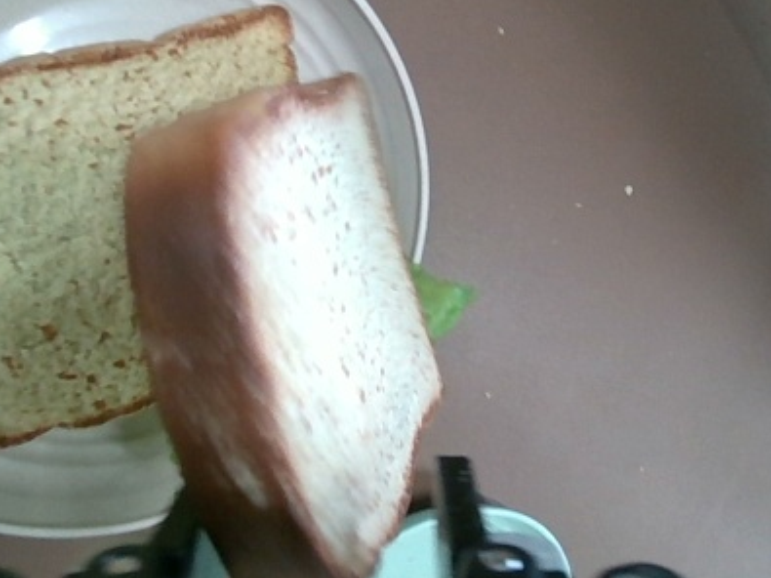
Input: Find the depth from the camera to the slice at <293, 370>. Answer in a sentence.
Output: The slice at <293, 370> sits about 0.134 m away.
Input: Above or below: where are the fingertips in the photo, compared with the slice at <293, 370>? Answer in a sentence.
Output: In the photo, the fingertips are below the slice at <293, 370>.
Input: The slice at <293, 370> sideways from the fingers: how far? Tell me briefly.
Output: 0.005 m to the left.
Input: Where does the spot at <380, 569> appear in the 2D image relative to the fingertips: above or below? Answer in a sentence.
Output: In the 2D image, the spot at <380, 569> is below the fingertips.
